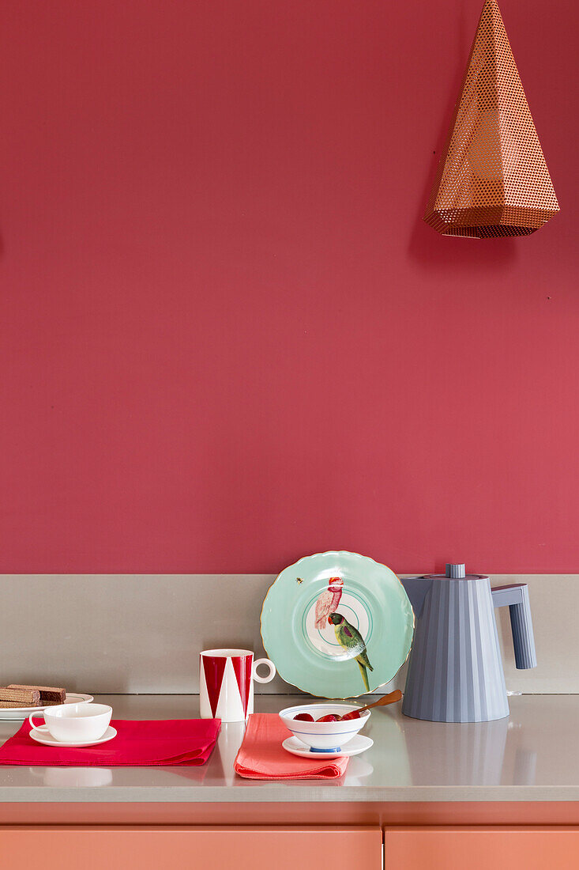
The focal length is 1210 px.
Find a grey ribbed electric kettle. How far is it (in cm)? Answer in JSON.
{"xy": [463, 646], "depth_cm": 185.0}
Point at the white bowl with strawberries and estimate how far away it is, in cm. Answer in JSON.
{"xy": [325, 723], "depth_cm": 162.5}
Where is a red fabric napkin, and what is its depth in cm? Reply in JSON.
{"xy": [276, 757], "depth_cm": 165.2}
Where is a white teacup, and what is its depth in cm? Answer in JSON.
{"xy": [74, 721], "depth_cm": 167.8}
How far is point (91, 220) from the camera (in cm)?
211.7
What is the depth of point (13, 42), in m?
2.117
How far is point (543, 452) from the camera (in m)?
2.096
